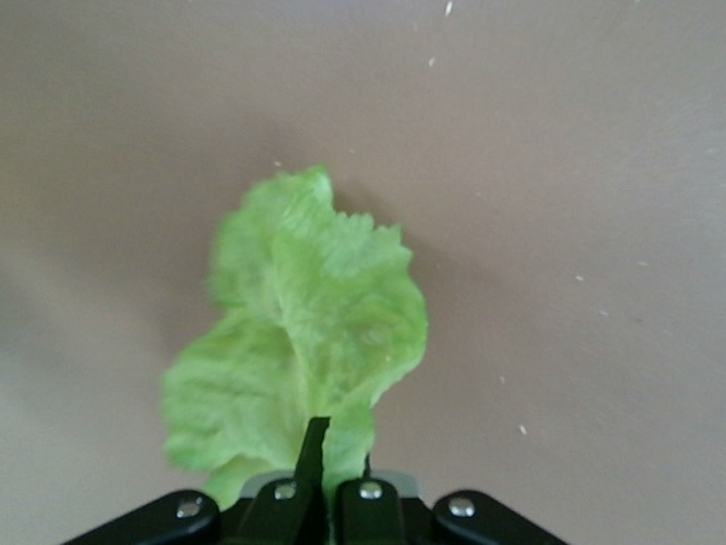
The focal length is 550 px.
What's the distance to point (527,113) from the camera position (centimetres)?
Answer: 16.2
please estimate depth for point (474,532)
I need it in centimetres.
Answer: 10.3
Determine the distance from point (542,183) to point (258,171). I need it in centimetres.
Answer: 9.4
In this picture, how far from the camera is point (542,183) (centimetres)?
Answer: 16.9
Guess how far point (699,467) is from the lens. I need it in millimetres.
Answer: 192
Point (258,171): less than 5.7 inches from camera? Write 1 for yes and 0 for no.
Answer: 0
